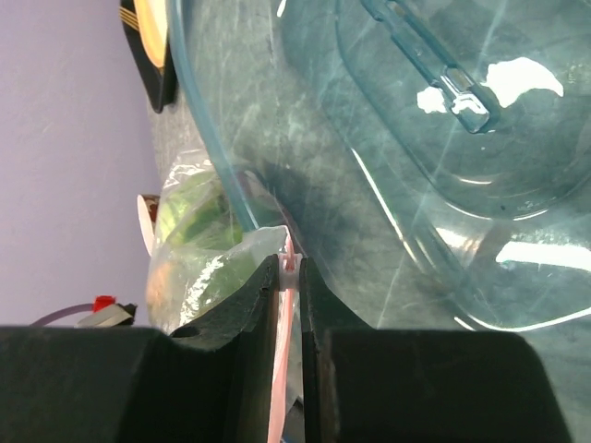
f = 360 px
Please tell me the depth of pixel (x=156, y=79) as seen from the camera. 0.588 metres
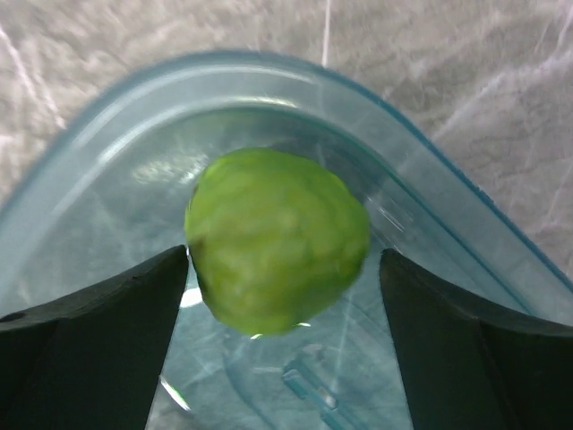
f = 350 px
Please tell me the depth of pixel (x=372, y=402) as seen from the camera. 0.200 metres
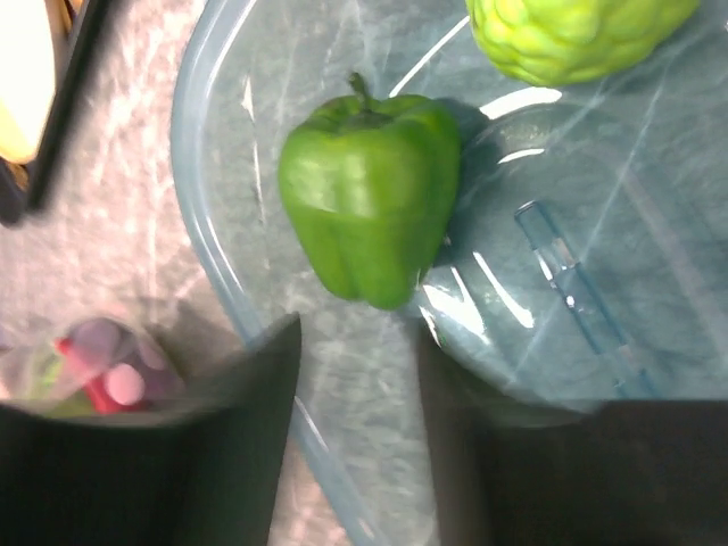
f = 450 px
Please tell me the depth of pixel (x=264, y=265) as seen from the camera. 0.302 metres
